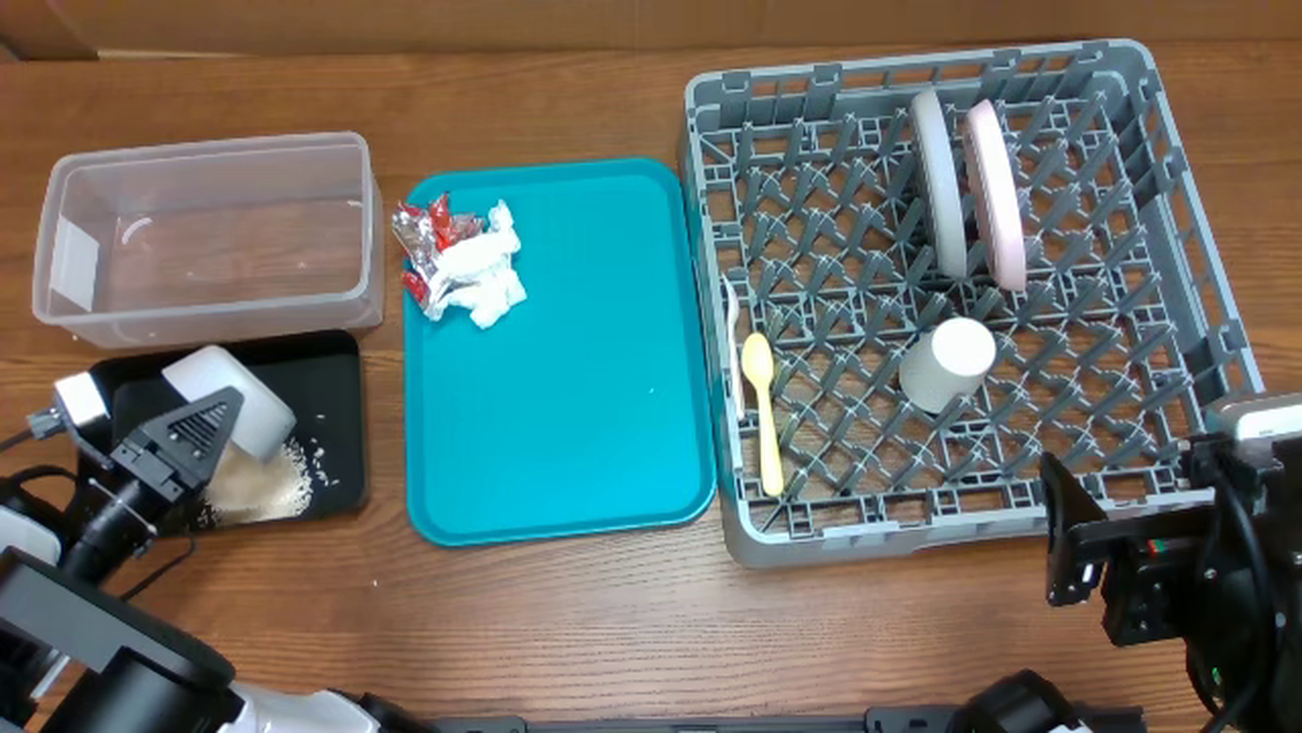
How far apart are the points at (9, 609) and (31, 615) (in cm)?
1.0
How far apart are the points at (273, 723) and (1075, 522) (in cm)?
45.7
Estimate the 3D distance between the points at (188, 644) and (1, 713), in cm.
8.9
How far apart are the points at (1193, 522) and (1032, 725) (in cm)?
30.6
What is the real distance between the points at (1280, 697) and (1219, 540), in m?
0.091
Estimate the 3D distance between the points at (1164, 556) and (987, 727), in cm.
31.7
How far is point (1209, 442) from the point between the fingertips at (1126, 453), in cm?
4.5
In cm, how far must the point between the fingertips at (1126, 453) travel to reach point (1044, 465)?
5.1
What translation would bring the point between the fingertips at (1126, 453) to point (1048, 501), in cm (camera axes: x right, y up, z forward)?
-4.8, -2.6, -1.1
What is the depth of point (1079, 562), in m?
0.452
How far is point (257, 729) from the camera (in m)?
0.523
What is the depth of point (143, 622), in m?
0.467
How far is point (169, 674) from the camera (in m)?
0.456
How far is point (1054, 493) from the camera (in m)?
0.477
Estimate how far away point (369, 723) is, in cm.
67.2
